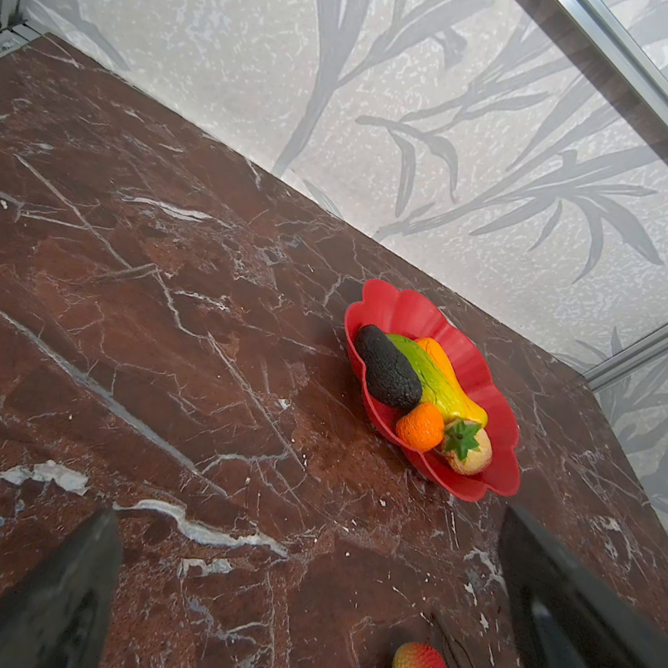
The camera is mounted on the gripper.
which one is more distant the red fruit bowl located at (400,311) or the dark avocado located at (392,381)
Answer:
It's the red fruit bowl.
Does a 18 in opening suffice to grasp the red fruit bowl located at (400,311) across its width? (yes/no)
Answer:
yes
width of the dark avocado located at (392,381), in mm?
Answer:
Just about 48 mm.
